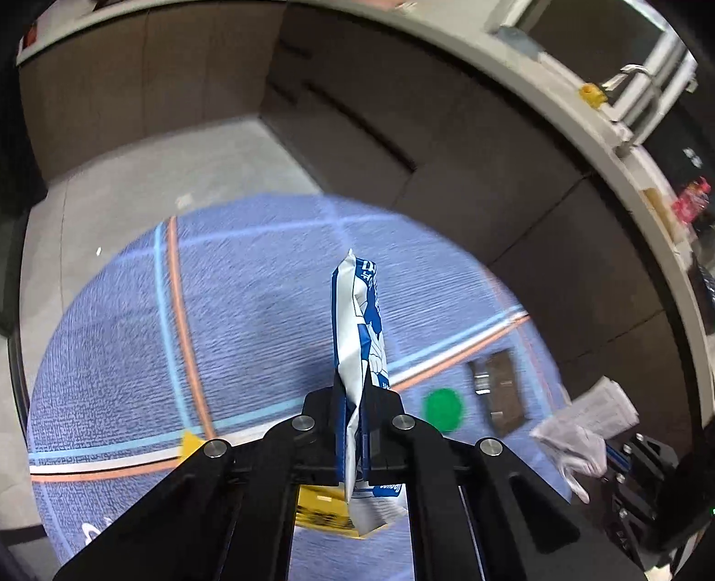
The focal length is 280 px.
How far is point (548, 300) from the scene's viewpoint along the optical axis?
1.845 feet

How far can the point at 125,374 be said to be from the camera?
0.456ft

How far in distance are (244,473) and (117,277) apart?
0.21 metres

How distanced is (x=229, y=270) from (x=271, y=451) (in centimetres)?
17.6

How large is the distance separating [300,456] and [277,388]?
117 mm

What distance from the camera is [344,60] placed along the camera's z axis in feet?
2.32

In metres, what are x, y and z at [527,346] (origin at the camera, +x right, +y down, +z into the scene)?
(0.199, 0.064, 0.280)

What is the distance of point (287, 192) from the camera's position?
3.440 ft

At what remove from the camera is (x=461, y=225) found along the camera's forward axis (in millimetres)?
690

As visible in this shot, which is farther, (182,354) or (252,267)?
(252,267)

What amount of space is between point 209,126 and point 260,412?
1498mm

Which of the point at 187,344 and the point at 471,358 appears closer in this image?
the point at 187,344

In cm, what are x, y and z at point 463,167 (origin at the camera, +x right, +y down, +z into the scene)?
(26.2, -30.4, 61.2)

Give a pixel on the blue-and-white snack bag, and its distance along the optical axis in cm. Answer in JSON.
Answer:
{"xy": [359, 342], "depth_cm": 12.2}

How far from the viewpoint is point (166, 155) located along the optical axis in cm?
94.4

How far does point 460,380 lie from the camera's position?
0.745ft

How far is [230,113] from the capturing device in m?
1.13

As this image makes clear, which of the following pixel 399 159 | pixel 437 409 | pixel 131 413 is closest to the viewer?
pixel 131 413

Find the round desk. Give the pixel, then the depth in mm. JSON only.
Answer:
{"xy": [249, 315], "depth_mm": 196}
